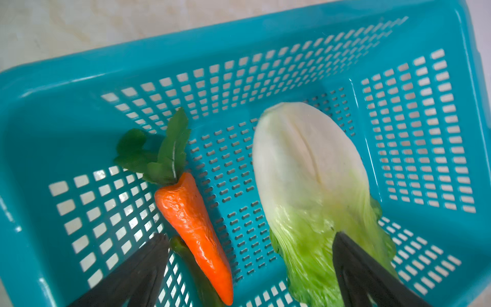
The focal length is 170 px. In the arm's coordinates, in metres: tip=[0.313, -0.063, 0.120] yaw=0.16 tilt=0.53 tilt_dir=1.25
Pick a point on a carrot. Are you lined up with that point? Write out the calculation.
Carrot: pixel (194, 220)
Where the gripper would land: (221, 193)
Offset right in the picture ≈ -0.030 m
Offset up in the picture ≈ -0.013 m
Picture right, in the arm's axes = (cos(yaw), sin(yaw)) = (cos(0.16), sin(0.16)) = (0.987, 0.159)
Picture up, in the arm's axes = (-sin(yaw), cos(yaw)) = (-0.159, 0.987)
Move = offset right × picture right + offset up × picture up = -0.030 × (0.987, 0.159) + (-0.013) × (-0.159, 0.987) = (-0.028, -0.018) m
Goal = tip + move = (0.313, -0.063) + (-0.028, -0.018) = (0.285, -0.081) m
Length of the move = √((-0.028)² + (-0.018)²) = 0.033 m
Lined up (within 0.02 m)? 0.033 ≥ 0.02, so no
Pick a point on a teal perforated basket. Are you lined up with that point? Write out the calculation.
Teal perforated basket: pixel (79, 79)
Where the gripper would land: (221, 193)
Offset right in the picture ≈ -0.079 m
Offset up in the picture ≈ 0.081 m
Picture right, in the arm's axes = (cos(yaw), sin(yaw)) = (cos(0.16), sin(0.16)) = (0.987, 0.159)
Picture up, in the arm's axes = (-sin(yaw), cos(yaw)) = (-0.159, 0.987)
Move = offset right × picture right + offset up × picture up = -0.079 × (0.987, 0.159) + 0.081 × (-0.159, 0.987) = (-0.091, 0.067) m
Goal = tip + move = (0.313, -0.063) + (-0.091, 0.067) = (0.222, 0.004) m
Length of the move = √((-0.091)² + 0.067²) = 0.113 m
Lined up (within 0.02 m)? 0.113 ≥ 0.02, so no
